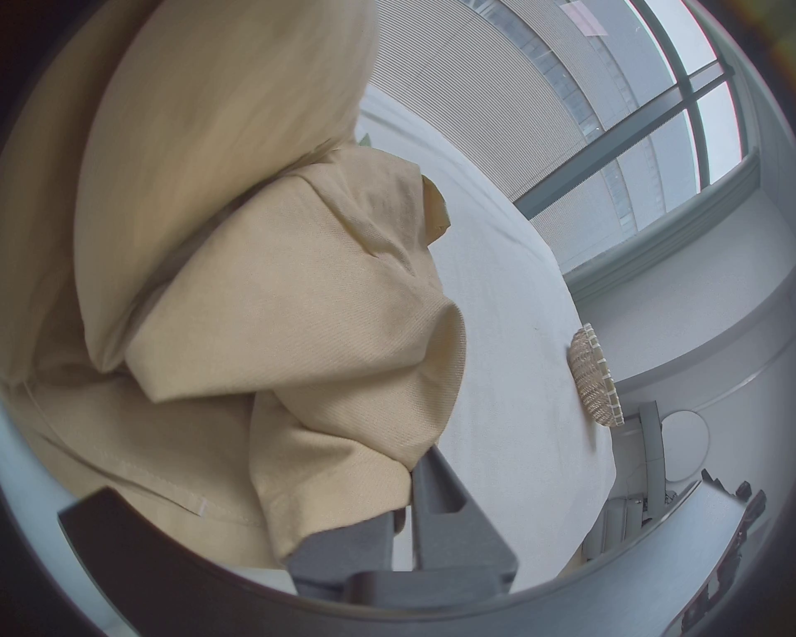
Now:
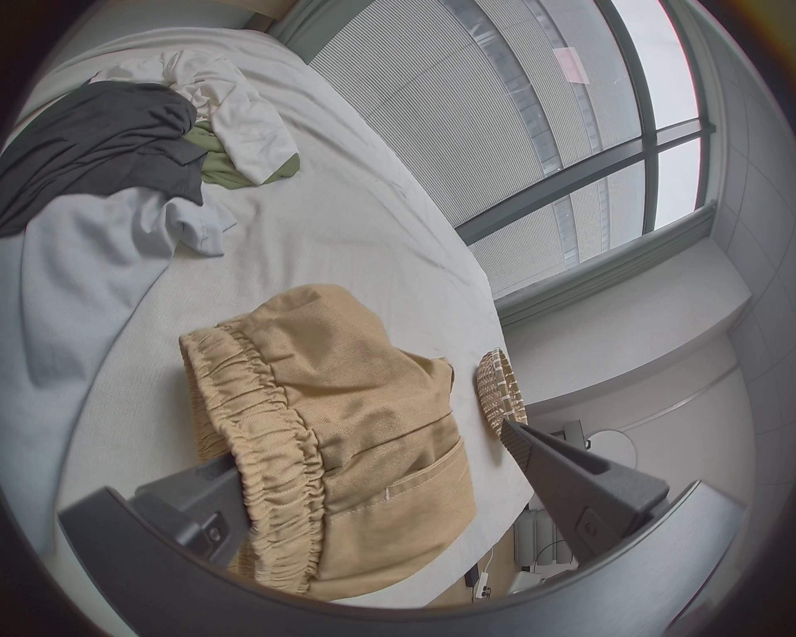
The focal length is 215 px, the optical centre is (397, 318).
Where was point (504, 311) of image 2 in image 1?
[574, 286]
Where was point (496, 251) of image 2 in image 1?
[555, 225]
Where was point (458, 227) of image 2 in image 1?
[515, 202]
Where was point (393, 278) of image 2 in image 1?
[485, 256]
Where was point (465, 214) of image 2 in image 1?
[519, 188]
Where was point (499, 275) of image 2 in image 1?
[561, 249]
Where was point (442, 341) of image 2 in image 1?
[538, 321]
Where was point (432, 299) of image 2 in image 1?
[520, 276]
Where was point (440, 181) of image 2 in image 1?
[489, 156]
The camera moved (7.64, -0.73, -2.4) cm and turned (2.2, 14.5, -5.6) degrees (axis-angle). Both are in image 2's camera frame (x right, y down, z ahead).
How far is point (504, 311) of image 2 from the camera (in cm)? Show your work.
Match in image 1: (574, 286)
Lens distortion: too large to triangulate
Depth ≈ 175.6 cm
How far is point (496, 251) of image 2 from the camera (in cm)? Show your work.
Match in image 1: (555, 225)
Lens distortion: too large to triangulate
Depth ≈ 143.4 cm
